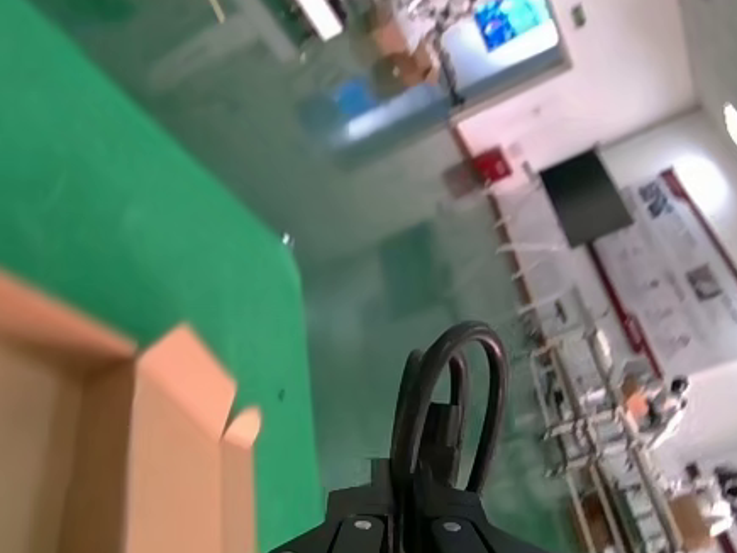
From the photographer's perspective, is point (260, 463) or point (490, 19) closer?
point (260, 463)

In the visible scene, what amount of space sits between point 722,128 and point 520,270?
2.565 m

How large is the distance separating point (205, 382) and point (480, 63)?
582.3cm

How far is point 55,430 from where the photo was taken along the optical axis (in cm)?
51.9

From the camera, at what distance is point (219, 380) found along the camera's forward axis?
0.685m

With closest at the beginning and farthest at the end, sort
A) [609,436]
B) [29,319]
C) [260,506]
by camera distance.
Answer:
[29,319] < [260,506] < [609,436]

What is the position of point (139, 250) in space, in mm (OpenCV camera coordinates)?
(-244, -28, 714)

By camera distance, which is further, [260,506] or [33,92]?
[260,506]

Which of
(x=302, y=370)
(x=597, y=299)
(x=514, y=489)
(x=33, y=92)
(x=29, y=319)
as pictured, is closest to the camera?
(x=29, y=319)

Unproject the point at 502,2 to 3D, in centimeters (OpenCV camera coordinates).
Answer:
(118.8, -242.9, 574.8)

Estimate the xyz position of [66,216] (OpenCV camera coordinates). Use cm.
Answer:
(-28.3, -5.7, 62.6)

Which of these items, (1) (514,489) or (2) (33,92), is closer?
(2) (33,92)

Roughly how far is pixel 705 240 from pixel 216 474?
622.0 cm

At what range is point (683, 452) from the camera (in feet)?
17.315

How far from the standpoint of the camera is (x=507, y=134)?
21.819 ft

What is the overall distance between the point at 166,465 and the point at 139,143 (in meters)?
0.395

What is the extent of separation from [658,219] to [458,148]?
2.034 meters

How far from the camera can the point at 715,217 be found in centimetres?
607.1

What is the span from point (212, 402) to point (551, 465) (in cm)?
483.4

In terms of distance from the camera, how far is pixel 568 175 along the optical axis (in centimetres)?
591.5

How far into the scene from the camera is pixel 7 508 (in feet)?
1.523

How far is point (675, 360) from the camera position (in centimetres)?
554.0

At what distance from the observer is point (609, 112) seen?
6.574 metres
